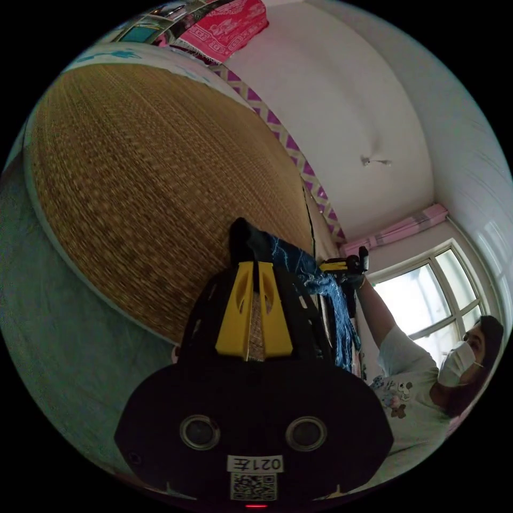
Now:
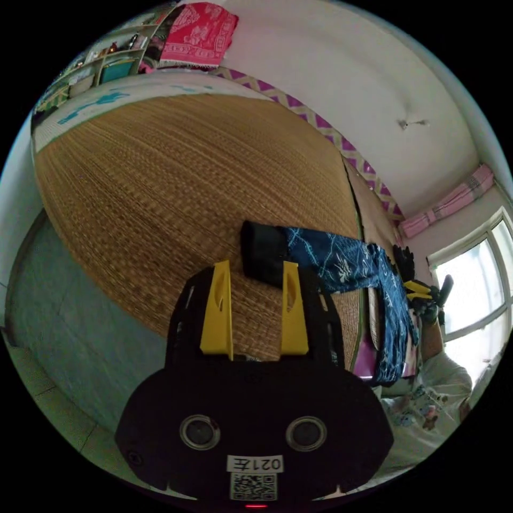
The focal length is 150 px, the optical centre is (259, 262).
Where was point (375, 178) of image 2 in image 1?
[326, 203]
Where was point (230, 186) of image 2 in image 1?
[220, 170]
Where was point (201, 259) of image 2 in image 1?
[192, 227]
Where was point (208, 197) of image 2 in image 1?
[202, 173]
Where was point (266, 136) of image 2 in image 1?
[248, 141]
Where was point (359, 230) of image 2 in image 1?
[312, 243]
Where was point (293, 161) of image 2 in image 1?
[267, 170]
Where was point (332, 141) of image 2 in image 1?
[296, 163]
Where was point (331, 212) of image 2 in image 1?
[293, 221]
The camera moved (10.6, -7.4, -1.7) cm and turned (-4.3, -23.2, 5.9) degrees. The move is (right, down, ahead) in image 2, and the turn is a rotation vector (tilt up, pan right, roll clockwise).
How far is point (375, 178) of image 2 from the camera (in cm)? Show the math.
Same point in image 1: (326, 203)
Lens distortion: too large to triangulate
Depth by eye ≈ 194.1 cm
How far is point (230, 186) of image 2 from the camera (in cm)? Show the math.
Same point in image 1: (220, 170)
Lens distortion: too large to triangulate
Depth by eye ≈ 42.5 cm
